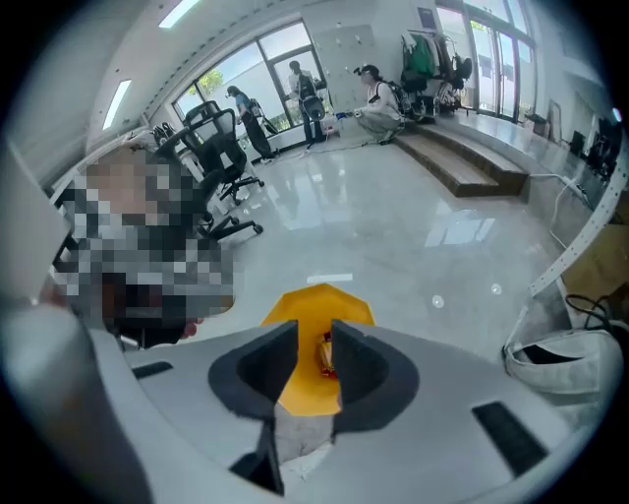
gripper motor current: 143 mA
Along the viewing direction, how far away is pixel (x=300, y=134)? Approx. 8.8 ft
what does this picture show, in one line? A fisheye view past dark gripper jaws toward a yellow object, in a bright room with people and office chairs.
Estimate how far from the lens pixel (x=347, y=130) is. Approx. 7.2 ft
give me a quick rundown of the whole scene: It's a bright indoor room with big windows, a pale glossy floor, black office chairs on the left and a low set of steps on the right. A few people are at the far side, and someone close by on the left is pixelated out. The gripper jaws are in the foreground with a yellow angular object just beyond them.
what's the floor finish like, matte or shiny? It's shiny, with light from the windows reflecting off it.
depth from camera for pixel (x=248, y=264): Approx. 2.8 ft
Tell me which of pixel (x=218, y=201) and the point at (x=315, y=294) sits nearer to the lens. The point at (x=315, y=294)
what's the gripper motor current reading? The gripper motor current is 143 mA.
